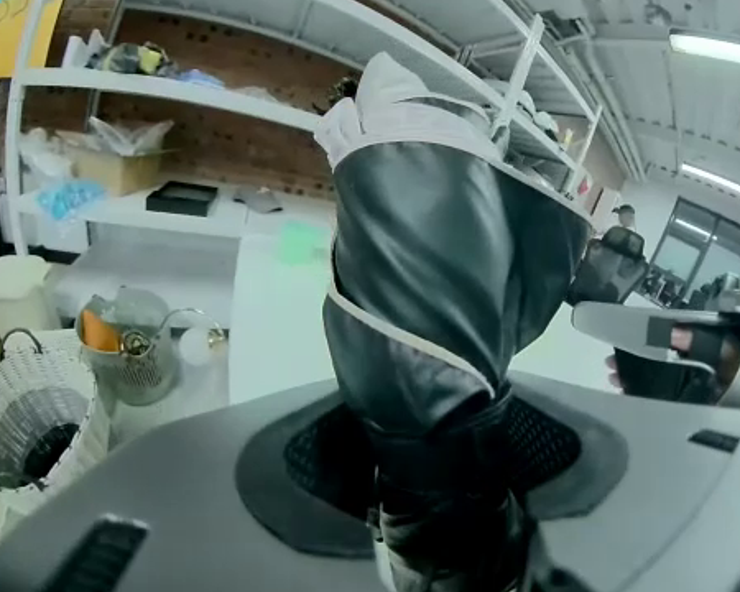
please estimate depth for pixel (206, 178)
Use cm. about 122.9 centimeters
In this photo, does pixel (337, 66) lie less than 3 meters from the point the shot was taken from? yes
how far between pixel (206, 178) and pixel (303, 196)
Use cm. about 57.1 centimeters
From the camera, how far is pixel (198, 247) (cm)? about 79.3 centimeters
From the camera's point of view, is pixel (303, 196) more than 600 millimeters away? yes
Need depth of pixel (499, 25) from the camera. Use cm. about 68.6 centimeters
